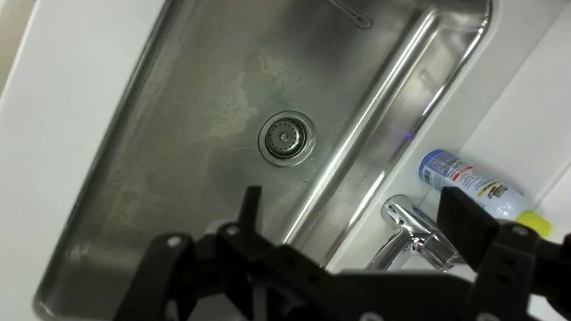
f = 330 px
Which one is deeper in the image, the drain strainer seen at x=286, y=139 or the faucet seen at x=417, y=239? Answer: The drain strainer
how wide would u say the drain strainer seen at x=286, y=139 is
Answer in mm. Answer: Approx. 112 mm
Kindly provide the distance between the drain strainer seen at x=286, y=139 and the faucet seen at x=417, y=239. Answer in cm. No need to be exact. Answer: Approx. 30 cm
